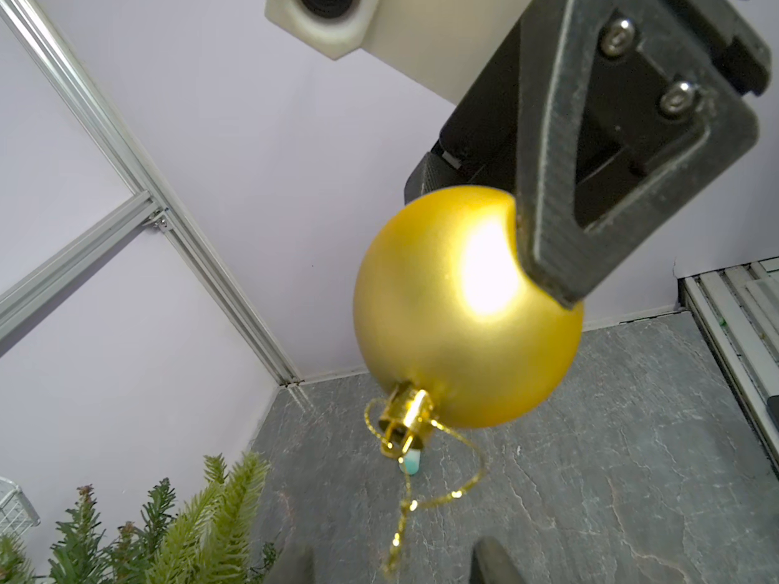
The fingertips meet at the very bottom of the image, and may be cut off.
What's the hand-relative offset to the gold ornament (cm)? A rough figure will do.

right 2, then up 5, then forward 1

